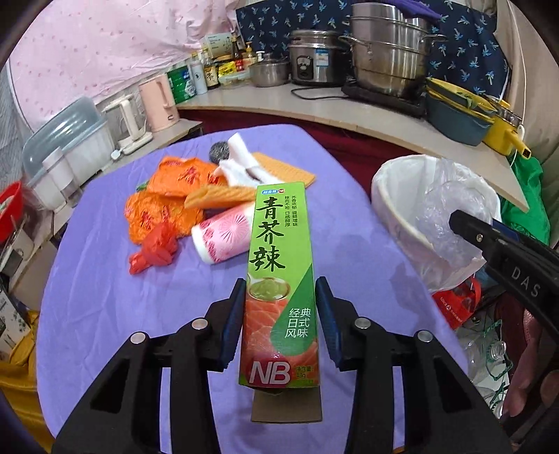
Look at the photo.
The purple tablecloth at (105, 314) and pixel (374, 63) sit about 83.0 cm from each other.
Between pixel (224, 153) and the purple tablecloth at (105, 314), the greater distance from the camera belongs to pixel (224, 153).
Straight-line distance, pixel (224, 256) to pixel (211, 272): 3.5 cm.
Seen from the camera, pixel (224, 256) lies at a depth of 23.7 cm.
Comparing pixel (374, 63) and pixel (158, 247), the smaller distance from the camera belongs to pixel (158, 247).
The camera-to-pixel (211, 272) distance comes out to 25.2 cm.
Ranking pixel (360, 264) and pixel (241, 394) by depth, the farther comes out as pixel (360, 264).
